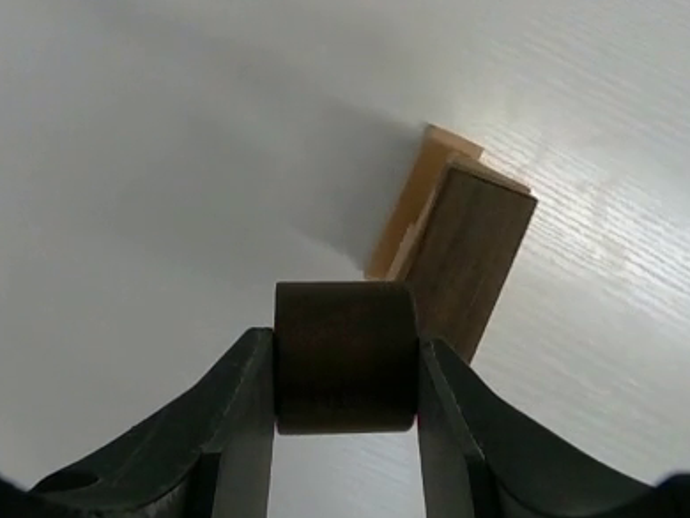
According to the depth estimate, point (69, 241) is 33.7cm from the camera.
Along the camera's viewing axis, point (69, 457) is 35.8cm out.
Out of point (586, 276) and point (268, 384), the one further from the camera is point (586, 276).
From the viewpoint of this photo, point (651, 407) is 32.8cm away.
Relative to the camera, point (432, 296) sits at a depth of 22.2cm.
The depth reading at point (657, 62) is 29.9cm.
